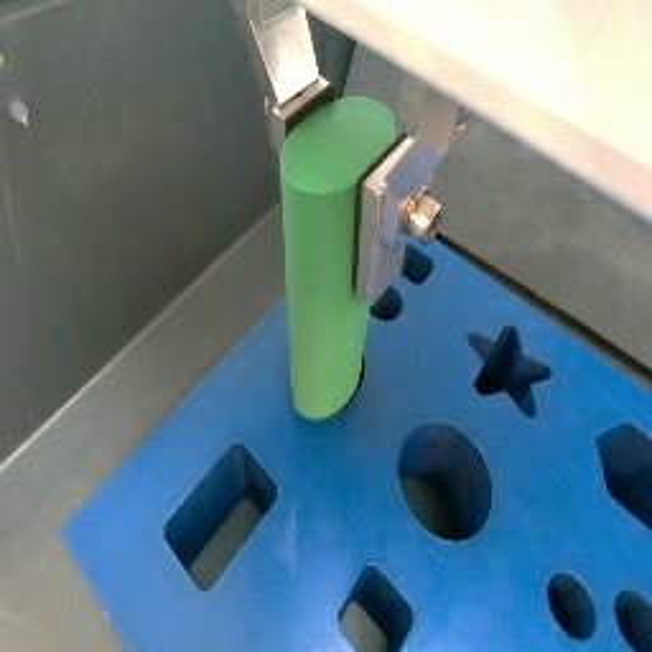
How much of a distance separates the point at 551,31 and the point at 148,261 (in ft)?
0.788

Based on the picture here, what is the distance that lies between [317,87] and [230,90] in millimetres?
166

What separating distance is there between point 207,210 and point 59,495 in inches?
6.22

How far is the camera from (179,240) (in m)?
0.268

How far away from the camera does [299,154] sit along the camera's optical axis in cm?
11.1

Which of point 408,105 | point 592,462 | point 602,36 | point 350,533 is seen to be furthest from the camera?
point 408,105

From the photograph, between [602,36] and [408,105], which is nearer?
[602,36]

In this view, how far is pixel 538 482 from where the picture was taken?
6.97 inches

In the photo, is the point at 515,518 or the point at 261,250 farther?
the point at 261,250

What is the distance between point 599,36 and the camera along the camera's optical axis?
2.41 inches

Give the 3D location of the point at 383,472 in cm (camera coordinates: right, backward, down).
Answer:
(2.8, -17.4, 4.8)

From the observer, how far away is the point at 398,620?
0.162 metres

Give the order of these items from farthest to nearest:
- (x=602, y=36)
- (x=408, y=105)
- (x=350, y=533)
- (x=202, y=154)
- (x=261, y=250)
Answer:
(x=408, y=105) > (x=261, y=250) > (x=202, y=154) > (x=350, y=533) > (x=602, y=36)

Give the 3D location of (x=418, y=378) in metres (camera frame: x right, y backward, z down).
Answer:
(0.051, -0.200, 0.020)

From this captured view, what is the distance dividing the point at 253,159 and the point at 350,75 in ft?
0.412

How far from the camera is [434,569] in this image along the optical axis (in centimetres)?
15.6

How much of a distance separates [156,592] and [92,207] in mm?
156

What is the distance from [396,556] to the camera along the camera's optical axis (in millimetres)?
157

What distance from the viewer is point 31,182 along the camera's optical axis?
0.190 meters

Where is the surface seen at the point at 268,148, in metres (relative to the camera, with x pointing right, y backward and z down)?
(-0.039, -0.306, -0.103)

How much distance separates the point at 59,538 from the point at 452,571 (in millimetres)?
188

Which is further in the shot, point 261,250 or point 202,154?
point 261,250

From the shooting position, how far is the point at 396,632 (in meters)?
0.168
